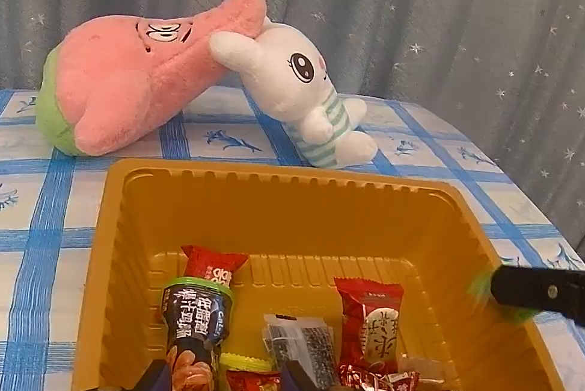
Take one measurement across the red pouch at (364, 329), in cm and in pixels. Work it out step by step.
Real size ≈ 5.6 cm
Opposite edges: (361, 367), (369, 280)
Size in pixels = √((369 − 361)² + (367 − 280)²) = 87 px
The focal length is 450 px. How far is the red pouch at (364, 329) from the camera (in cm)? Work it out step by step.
Distance = focal length × real size / size in pixels = 450 × 5.6 / 87 = 29.0 cm
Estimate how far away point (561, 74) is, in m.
0.758
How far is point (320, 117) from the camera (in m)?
0.405
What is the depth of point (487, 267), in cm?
28.1
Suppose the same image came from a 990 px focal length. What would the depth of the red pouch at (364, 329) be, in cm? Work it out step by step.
Distance = focal length × real size / size in pixels = 990 × 5.6 / 87 = 63.7 cm
